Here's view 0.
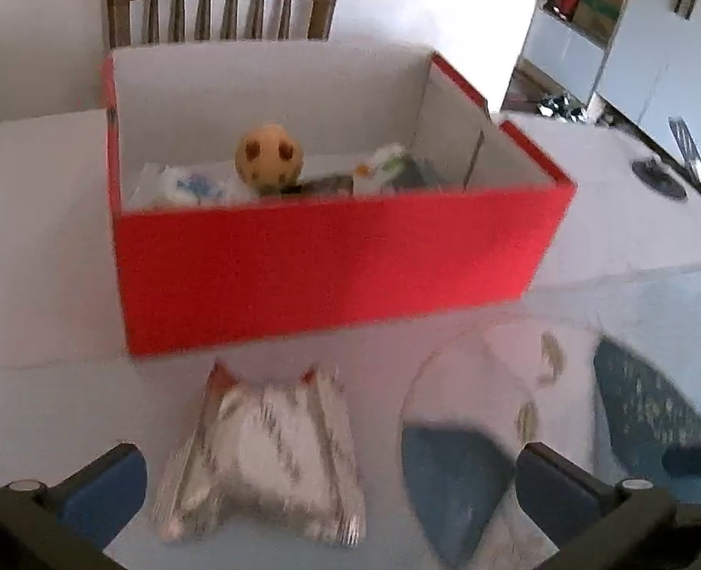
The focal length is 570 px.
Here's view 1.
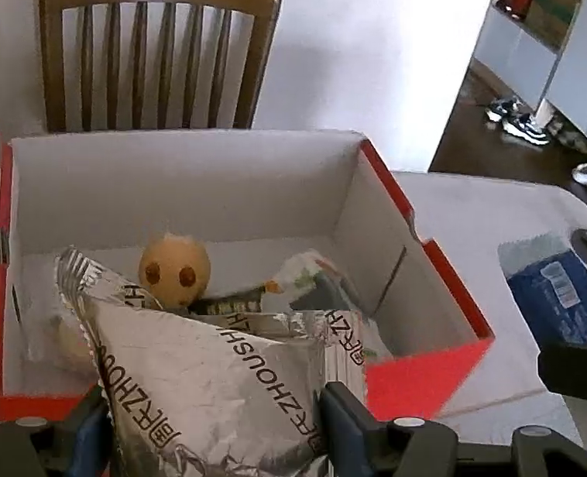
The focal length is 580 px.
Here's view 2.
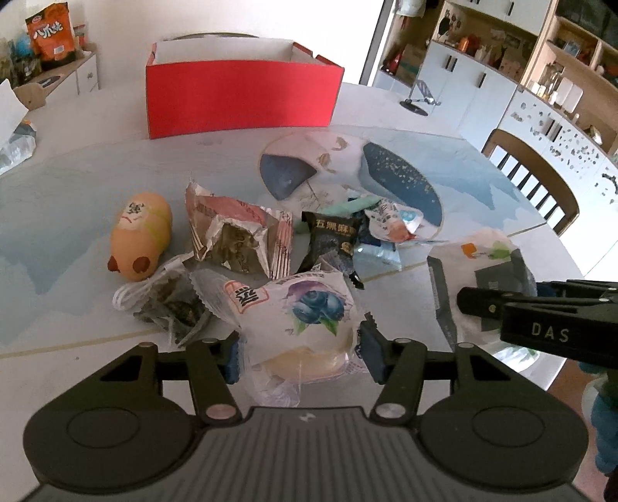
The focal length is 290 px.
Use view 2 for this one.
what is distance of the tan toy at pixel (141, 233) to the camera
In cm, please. 17.6 cm
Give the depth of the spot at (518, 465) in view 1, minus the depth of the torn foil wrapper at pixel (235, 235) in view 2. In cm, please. -11.8 cm
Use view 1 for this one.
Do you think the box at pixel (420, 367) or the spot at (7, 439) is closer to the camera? the spot at (7, 439)
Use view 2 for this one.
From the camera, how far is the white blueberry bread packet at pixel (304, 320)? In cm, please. 12.3 cm
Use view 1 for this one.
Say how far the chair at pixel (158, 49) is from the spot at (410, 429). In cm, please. 111.4 cm
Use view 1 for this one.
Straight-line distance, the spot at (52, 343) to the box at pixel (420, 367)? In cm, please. 22.6 cm
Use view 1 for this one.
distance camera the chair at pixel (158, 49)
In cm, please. 109.5 cm
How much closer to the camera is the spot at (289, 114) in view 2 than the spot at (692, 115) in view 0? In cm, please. 166.2 cm
